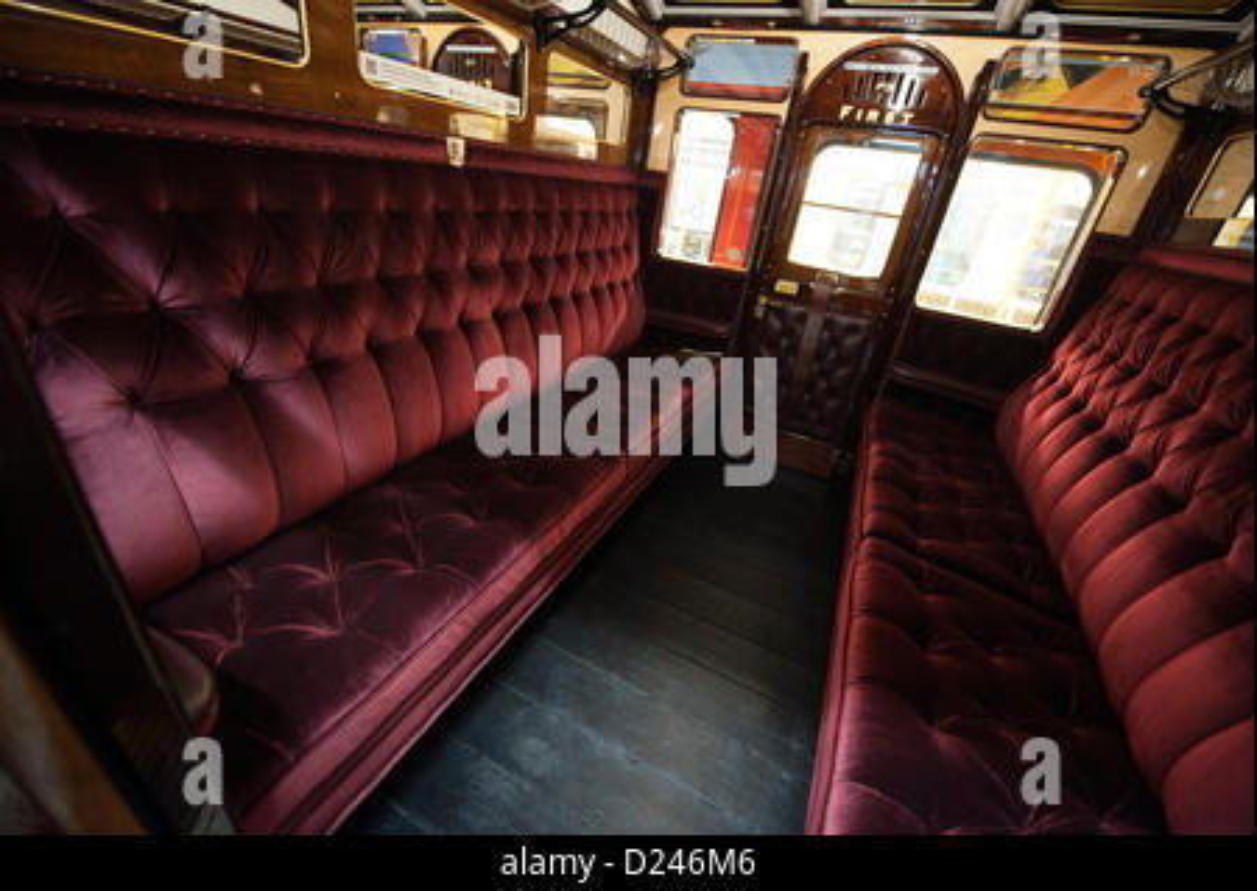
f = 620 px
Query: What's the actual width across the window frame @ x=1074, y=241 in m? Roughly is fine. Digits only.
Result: 0.6
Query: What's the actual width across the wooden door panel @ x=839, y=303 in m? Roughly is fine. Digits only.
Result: 0.7
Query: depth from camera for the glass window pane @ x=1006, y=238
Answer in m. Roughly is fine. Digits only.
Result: 2.9
